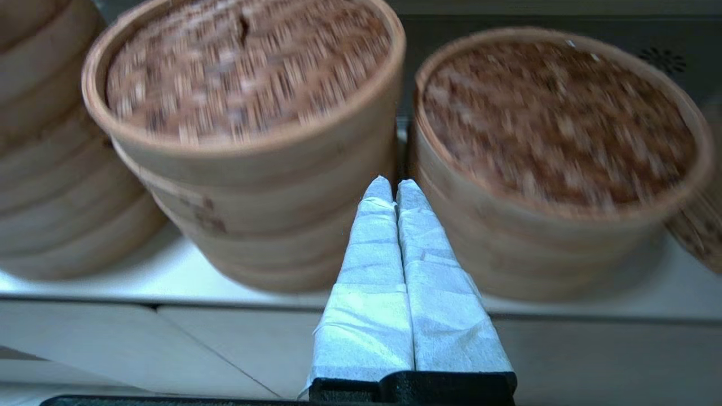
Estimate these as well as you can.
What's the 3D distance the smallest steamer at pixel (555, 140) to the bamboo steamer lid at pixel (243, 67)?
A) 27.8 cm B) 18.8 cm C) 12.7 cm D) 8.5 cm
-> A
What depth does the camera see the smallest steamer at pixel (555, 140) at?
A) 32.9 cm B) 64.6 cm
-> A
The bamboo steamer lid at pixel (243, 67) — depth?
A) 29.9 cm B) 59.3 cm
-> A
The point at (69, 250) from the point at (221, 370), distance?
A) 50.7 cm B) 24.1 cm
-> A
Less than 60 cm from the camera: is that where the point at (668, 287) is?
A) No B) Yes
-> B
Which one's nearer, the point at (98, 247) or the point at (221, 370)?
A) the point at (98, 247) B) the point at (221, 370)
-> A
